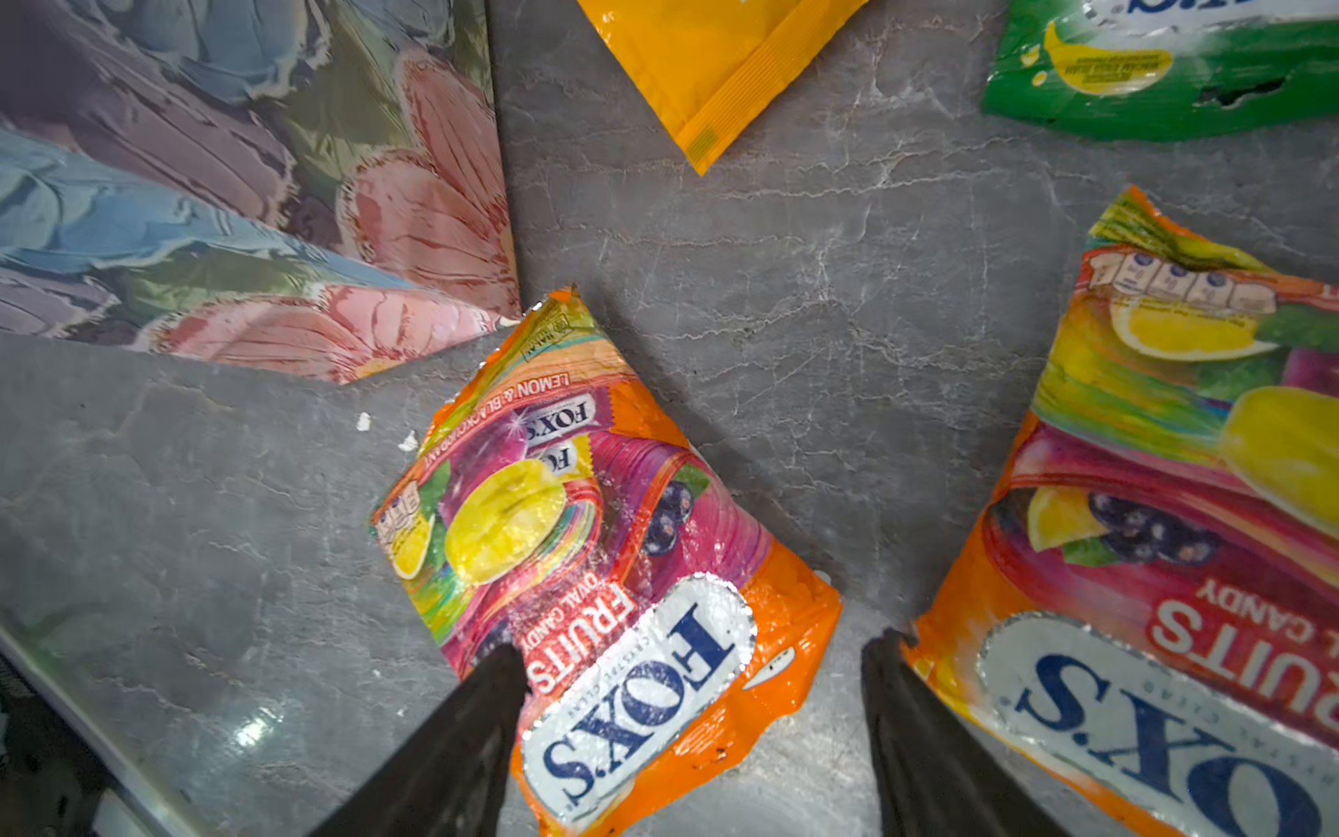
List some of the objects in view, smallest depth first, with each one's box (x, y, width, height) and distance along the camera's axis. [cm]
1. floral gift bag: [0, 0, 520, 382]; 13.3 cm
2. orange candy bag: [372, 290, 469, 546]; 15.4 cm
3. yellow candy bag: [580, 0, 285, 174]; 15.6 cm

